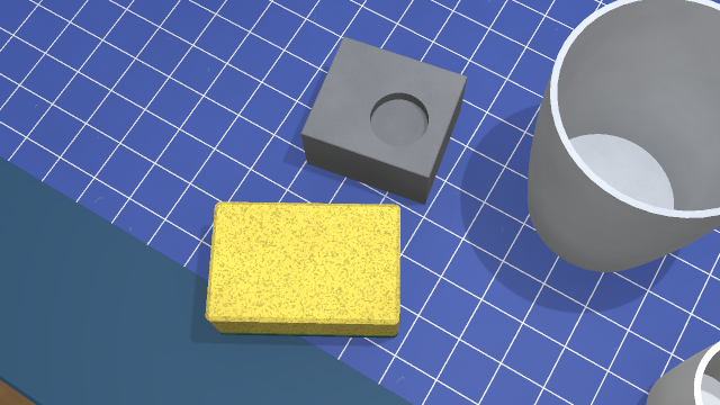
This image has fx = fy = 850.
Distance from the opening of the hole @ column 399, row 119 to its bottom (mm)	8
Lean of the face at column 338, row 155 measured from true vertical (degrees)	0
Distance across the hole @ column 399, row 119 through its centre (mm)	30
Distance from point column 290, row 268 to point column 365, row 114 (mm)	87
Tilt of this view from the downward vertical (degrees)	19
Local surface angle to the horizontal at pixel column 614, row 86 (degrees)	84
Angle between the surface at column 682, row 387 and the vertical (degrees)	1
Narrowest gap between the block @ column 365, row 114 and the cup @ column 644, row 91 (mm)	42
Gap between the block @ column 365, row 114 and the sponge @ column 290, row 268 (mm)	17
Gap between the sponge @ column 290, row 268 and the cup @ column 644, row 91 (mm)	64
